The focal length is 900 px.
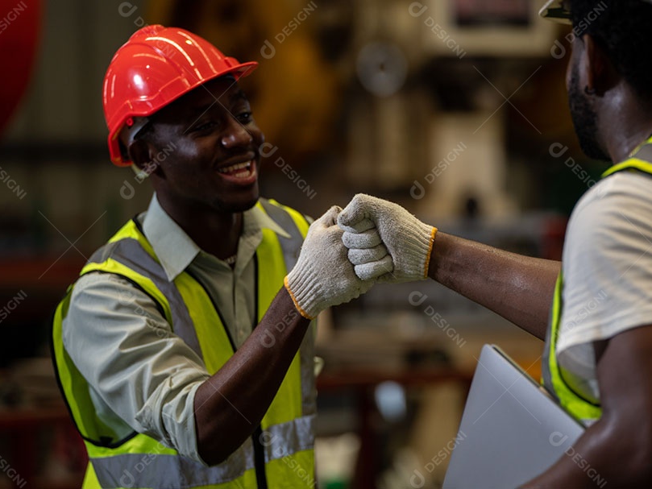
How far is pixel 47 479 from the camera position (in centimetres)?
473

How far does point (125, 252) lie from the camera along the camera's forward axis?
2.52 m

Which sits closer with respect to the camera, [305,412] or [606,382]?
[606,382]

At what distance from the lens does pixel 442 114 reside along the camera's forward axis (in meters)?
7.86

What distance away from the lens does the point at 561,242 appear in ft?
24.8

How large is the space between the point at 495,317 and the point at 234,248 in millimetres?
5490

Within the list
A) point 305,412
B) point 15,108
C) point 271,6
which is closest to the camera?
point 305,412

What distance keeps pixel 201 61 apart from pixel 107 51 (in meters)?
9.16

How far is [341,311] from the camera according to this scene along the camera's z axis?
7431mm

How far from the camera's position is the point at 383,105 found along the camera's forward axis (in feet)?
26.6

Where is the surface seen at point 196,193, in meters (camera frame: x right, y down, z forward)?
(-0.36, -0.14, 2.57)

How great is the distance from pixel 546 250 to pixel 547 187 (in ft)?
9.85

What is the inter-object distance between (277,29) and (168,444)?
18.0 feet

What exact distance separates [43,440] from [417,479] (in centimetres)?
296

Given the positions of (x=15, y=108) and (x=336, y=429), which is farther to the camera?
(x=336, y=429)

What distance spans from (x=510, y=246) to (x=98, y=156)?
5.58 metres

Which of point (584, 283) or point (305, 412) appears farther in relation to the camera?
point (305, 412)

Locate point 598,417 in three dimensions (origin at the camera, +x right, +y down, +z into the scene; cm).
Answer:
(48, 31, 158)

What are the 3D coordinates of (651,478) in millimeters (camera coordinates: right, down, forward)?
(507, 364, 1390)

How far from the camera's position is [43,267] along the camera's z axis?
26.0 ft

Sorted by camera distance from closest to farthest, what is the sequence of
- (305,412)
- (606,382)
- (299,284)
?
1. (606,382)
2. (299,284)
3. (305,412)

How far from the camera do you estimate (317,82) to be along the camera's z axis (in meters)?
7.81

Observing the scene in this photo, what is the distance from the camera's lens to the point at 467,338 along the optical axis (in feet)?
24.0
